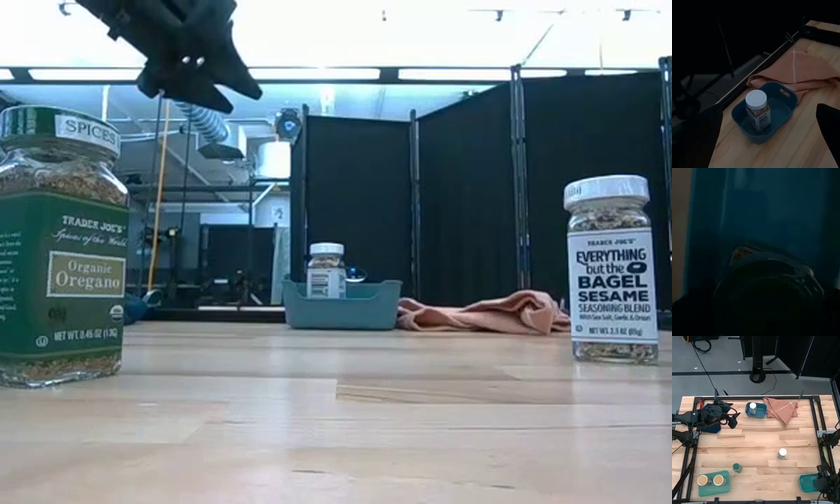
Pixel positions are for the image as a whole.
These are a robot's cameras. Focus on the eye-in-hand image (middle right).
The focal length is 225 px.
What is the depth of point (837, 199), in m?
0.182
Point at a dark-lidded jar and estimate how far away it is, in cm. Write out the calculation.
Location: (764, 312)
Edges: (712, 304), (821, 315)
Size in the image = √((821 - 712)² + (315 - 304)²) = 110 px
Actual size ≈ 4.2 cm
Depth = focal length × actual size / size in the image = 225 × 4.2 / 110 = 8.6 cm
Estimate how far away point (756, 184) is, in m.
0.178
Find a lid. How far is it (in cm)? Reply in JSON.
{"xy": [729, 285], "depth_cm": 8.2}
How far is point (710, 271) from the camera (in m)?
0.193
